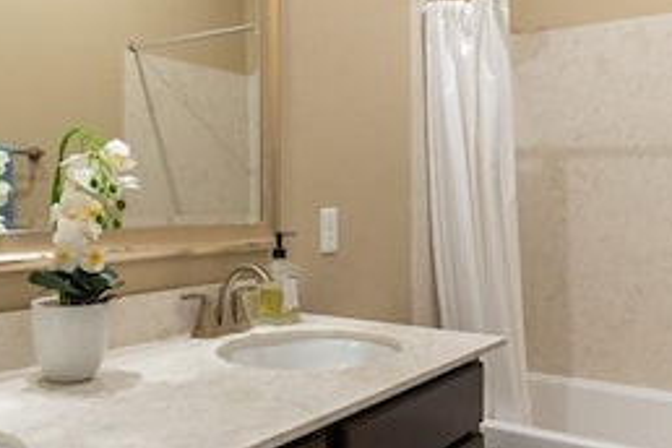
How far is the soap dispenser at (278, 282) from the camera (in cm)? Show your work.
Endpoints: (278, 230), (278, 322)
True size ≈ 21.4 cm
Apparent size = 322 − 230 = 92 px
Focal length ≈ 720 px
Depth = focal length × true size ÷ apparent size = 720 × 21.4 ÷ 92 = 167.5 cm
